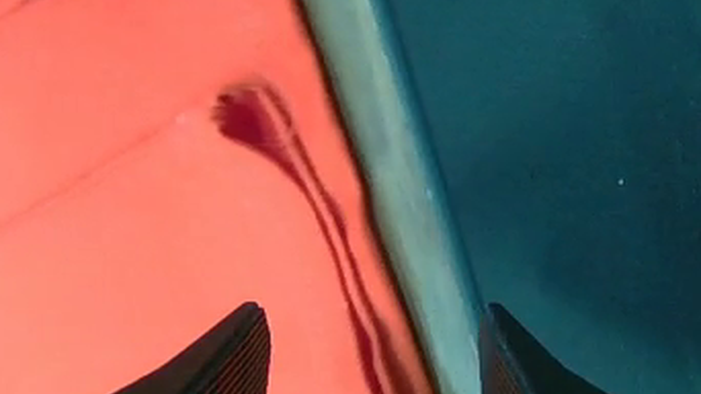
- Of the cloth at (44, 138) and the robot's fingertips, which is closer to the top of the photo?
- the cloth at (44, 138)
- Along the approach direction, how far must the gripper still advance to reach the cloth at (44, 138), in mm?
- 80mm
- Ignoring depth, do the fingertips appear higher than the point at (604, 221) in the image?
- no
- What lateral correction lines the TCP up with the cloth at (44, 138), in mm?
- 96mm left
